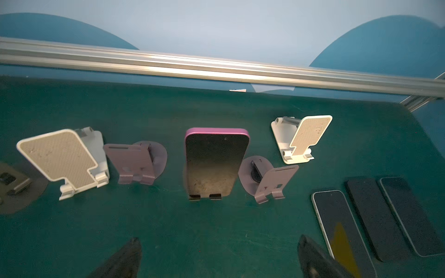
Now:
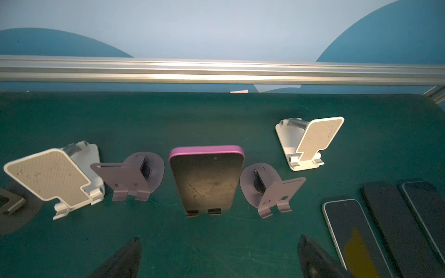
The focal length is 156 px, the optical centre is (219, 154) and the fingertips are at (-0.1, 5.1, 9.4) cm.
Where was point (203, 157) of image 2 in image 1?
[215, 137]
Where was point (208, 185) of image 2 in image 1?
[214, 168]
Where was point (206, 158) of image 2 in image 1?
[218, 138]
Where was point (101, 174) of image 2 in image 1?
[111, 156]
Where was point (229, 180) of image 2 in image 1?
[234, 162]
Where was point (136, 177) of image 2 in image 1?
[144, 161]
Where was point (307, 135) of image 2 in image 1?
[300, 130]
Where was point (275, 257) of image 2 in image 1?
[269, 239]
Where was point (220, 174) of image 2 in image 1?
[227, 156]
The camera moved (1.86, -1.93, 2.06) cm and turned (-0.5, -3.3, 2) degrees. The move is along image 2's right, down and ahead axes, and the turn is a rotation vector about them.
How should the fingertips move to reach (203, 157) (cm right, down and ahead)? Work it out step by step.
Match in image 1: (215, 137)
Lens distortion: small, but non-square pixels can throw off triangulation
Depth by eye ≈ 13.8 cm
Right of the camera = (x - centre x) * depth / focal length = (203 - 219) * 13.8 / 156 = -1.4 cm
Down from the camera = (y - centre y) * depth / focal length = (157 - 154) * 13.8 / 156 = 0.3 cm
Offset = (right, down, depth) - fingertips = (-1.4, 0.3, 13.8) - (-0.1, 5.1, 9.4) = (-1.3, -4.8, 4.4) cm
If I closed now, would that point be between the fingertips? no
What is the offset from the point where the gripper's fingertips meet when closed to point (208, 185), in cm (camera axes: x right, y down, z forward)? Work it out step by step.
Match in image 1: (214, 168)
Lens distortion: small
Corrected for the turn = (214, 168) rotated by (0.5, 3.3, -2) degrees = (223, 167)
Disparity in y = 167 - 185 = -18 px
Pixels from centre = 167 - 154 = 13 px
Depth = (focal length * move down - pixels from centre * move ahead) / disparity = (156 * (-1.93) - 13 * 2.06) / (-18) = (-301.08 - 26.78) / (-18) = -327.86 / (-18) = 18.2 cm
Right of the camera ≈ -1.3 cm
Down from the camera ≈ 3.4 cm
Offset = (right, down, depth) - fingertips = (-1.3, 3.4, 18.2) - (-0.1, 5.1, 9.4) = (-1.2, -1.7, 8.8) cm
If I closed now, would that point be between the fingertips? no
